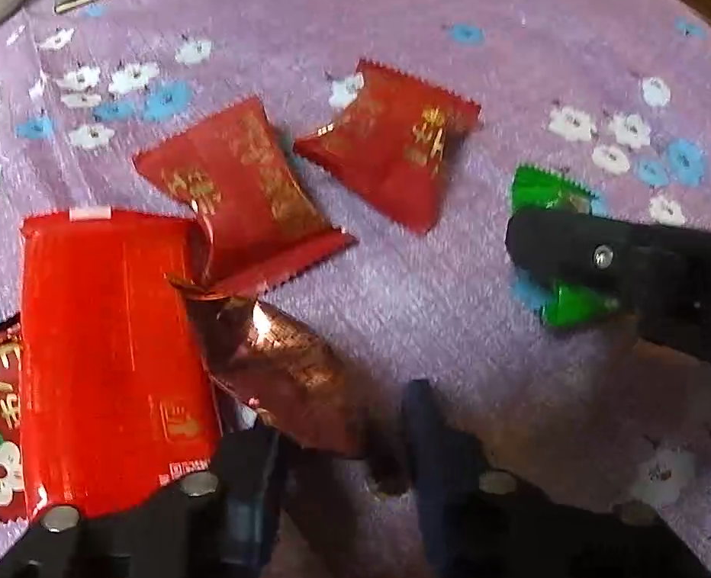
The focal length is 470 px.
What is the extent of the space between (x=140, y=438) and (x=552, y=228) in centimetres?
11.4

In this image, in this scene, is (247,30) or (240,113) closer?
(240,113)

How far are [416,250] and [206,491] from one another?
0.333ft

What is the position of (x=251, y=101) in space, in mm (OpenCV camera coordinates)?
(-39, -69, 162)

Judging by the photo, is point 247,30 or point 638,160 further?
point 247,30

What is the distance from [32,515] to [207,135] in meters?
0.13

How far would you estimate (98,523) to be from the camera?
0.07m

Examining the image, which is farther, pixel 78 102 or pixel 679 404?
pixel 78 102

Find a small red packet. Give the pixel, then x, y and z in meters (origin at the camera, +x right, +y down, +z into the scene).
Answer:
[0, 406], at (-0.101, 0.035, 0.103)

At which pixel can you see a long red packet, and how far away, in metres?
(110, 360), 0.109 metres

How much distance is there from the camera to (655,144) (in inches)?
7.25

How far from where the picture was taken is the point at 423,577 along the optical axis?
0.334 ft

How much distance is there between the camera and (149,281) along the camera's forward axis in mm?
125

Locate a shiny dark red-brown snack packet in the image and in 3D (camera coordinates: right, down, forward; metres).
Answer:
[286, 367], at (-0.015, 0.018, 0.104)

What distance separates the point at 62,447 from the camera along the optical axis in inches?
3.63

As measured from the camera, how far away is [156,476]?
97 millimetres

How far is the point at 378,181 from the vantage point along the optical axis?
0.493 feet

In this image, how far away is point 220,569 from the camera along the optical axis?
0.222 ft

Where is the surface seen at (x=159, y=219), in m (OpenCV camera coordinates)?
(-0.062, -0.022, 0.139)

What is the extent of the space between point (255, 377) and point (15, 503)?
0.261ft

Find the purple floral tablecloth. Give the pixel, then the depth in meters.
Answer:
(446,17), 0.235 meters

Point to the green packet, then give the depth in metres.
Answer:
(553, 196), 0.128 metres
